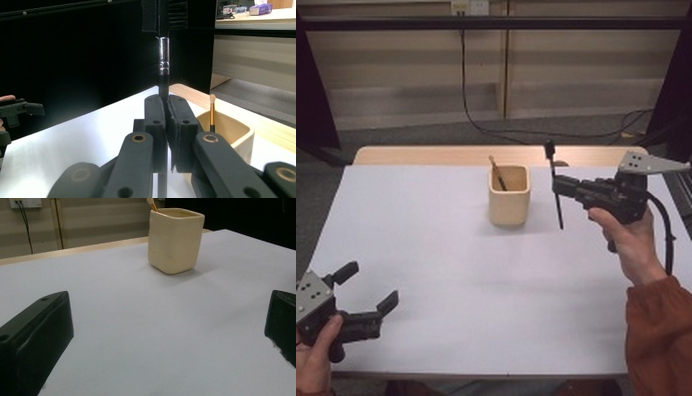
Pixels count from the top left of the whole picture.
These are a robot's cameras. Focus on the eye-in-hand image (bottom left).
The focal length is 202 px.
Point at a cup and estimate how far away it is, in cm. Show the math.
Pixel: (175, 240)
Edges: (149, 233), (200, 242)
Size in pixels = sqrt((200 - 149)^2 + (242 - 233)^2) = 52 px
Actual size: about 9.9 cm
Distance from the camera = focal length * actual size / size in pixels = 202 * 9.9 / 52 = 38.5 cm
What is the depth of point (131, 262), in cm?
43.5
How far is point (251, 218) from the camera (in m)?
1.129
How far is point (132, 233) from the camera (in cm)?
183.8
